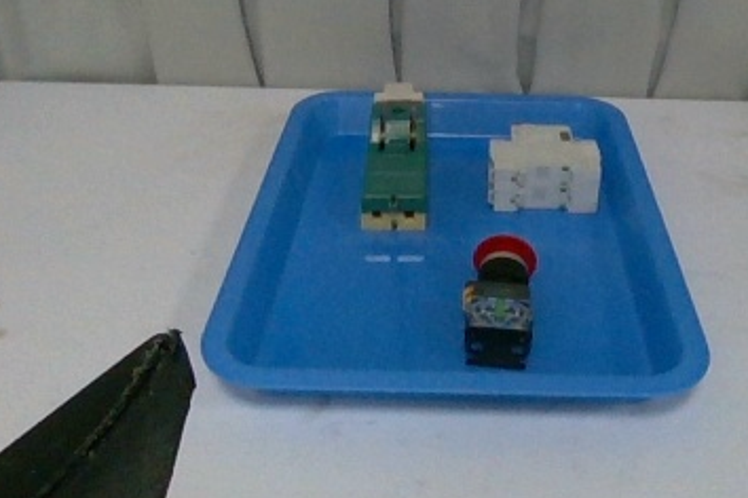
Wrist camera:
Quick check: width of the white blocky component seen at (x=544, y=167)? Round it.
Roughly 0.07 metres

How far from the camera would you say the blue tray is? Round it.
Roughly 0.50 metres

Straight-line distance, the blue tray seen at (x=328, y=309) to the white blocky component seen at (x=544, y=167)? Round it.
Roughly 0.18 metres

